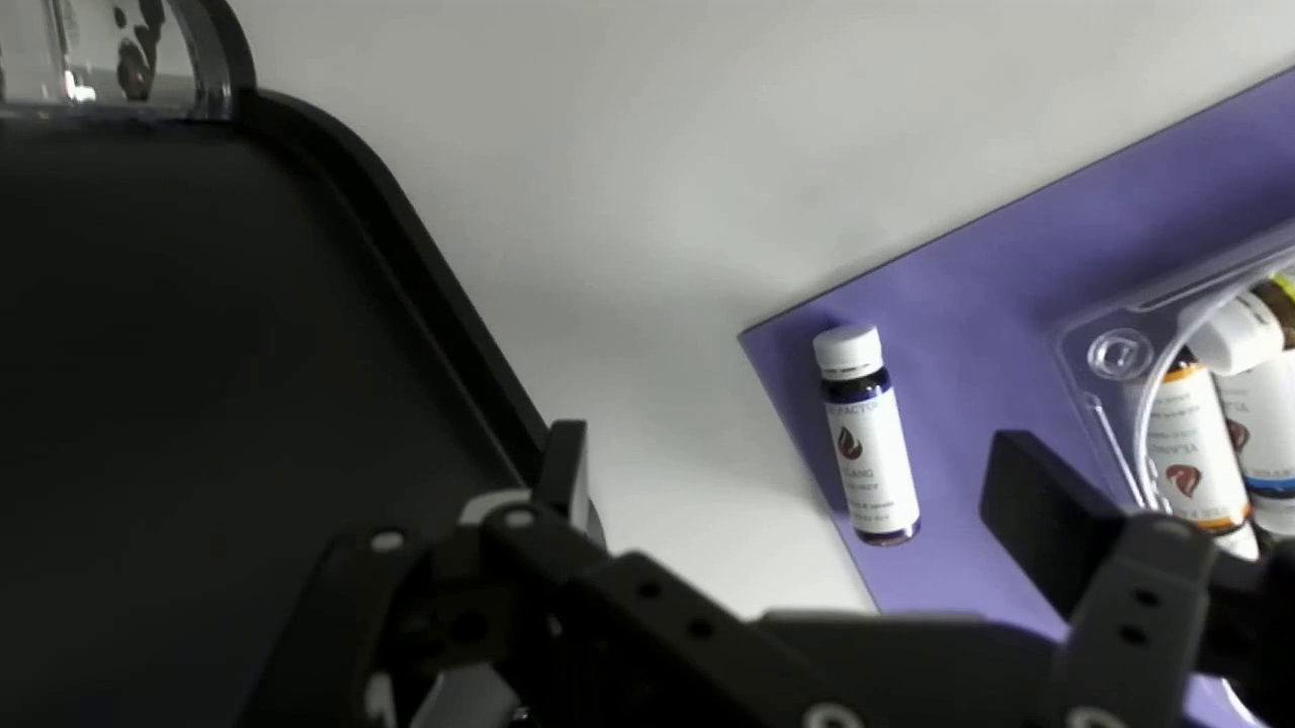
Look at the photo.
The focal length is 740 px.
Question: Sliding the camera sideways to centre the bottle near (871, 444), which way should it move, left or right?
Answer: Right.

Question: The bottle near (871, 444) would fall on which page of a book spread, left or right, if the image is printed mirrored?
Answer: Left.

